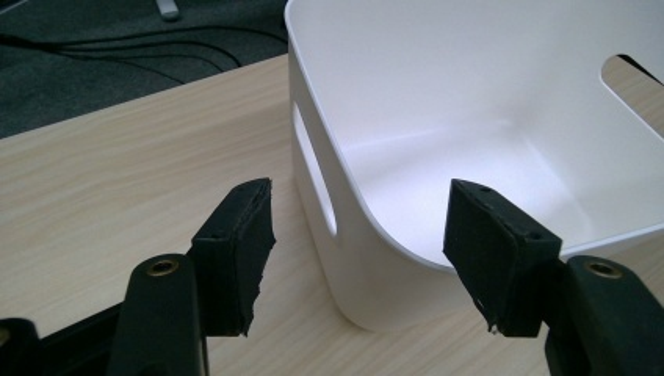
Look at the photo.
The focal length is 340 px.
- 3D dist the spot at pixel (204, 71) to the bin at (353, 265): 128 cm
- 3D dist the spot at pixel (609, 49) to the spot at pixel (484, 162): 12 cm
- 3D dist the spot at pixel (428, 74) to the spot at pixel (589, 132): 14 cm
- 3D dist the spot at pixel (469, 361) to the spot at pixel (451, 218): 18 cm
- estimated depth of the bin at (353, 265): 17 cm
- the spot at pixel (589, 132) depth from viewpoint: 28 cm
